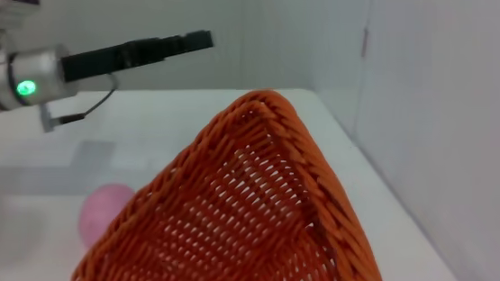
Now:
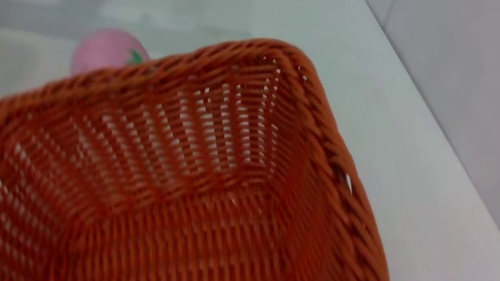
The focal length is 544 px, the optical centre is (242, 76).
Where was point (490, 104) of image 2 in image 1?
[453, 205]
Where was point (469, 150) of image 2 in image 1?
[447, 251]
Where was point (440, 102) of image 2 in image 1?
[415, 208]
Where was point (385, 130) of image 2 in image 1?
[372, 242]
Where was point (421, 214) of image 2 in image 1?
out of view
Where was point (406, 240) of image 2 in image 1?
out of view
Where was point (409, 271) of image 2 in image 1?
out of view
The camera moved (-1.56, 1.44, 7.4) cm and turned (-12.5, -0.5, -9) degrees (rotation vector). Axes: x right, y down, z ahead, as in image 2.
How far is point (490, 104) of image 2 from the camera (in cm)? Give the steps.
In image 1: (453, 205)
Lens distortion: small
With the camera's turn undone = (453, 205) rotated by (12.5, 0.5, 9) degrees = (438, 115)
Shift in x = 438 - 490 = -52 px
Pixels from centre = 438 - 242 = 196 px
Depth = (focal length × move right - pixels from centre × move ahead) / shift = (544 × (-1.56) - 196 × 7.4) / (-52) = (-848.64 - 1450.4) / (-52) = -2299.04 / (-52) = 44.2 cm
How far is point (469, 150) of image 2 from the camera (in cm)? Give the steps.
In image 1: (447, 251)
Lens distortion: small
With the camera's turn undone = (447, 251) rotated by (12.5, 0.5, 9) degrees = (423, 156)
Shift in x = 423 - 469 = -46 px
Pixels from centre = 423 - 242 = 181 px
Depth = (focal length × move right - pixels from centre × move ahead) / shift = (544 × (-1.56) - 181 × 7.4) / (-46) = (-848.64 - 1339.4) / (-46) = -2188.04 / (-46) = 47.6 cm
